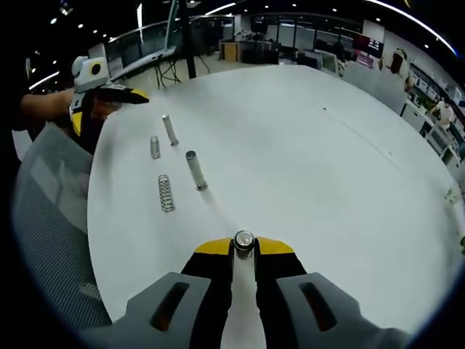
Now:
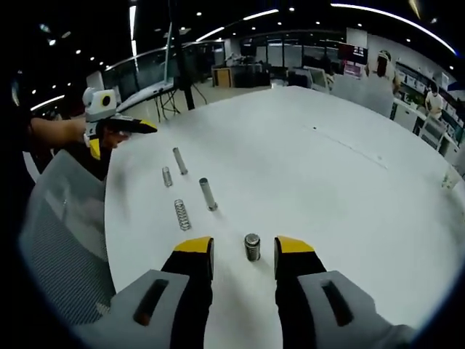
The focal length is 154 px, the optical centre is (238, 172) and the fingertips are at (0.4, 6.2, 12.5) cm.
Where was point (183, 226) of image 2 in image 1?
[165, 207]
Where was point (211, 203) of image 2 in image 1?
[200, 182]
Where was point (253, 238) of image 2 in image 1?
[245, 238]
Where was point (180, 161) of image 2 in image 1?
[170, 131]
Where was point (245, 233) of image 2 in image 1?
[236, 228]
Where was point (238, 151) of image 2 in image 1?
[238, 124]
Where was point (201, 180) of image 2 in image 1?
[188, 154]
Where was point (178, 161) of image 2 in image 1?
[168, 131]
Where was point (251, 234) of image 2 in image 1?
[242, 232]
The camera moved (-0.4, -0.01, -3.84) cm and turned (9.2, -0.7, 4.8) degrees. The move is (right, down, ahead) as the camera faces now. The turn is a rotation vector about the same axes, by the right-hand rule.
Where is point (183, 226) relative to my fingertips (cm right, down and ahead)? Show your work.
Match in image 1: (165, 207)
Lens distortion: too large to triangulate
Depth ≈ 20.9 cm
Right of the camera ≈ -8.2 cm
Down from the camera ≈ 8.0 cm
From the fingertips = (right, down, depth) − fingertips = (-8.2, 8.0, 20.9) − (0.4, 6.2, 12.5) = (-8.6, 1.8, 8.4) cm
Between the fingers? no
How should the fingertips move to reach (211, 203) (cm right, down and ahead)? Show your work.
Match in image 1: (200, 182)
Lens distortion: small
Corrected for the turn = (200, 182) rotated by (-9.2, 0.7, -4.8) degrees = (203, 210)
Disparity in x = 203 − 211 = -8 px, too small to triangulate
Depth ≈ 22.3 cm
Right of the camera ≈ -4.0 cm
Down from the camera ≈ 4.7 cm
From the fingertips = (right, down, depth) − fingertips = (-4.0, 4.7, 22.3) − (0.4, 6.2, 12.5) = (-4.4, -1.5, 9.8) cm
Between the fingers? no
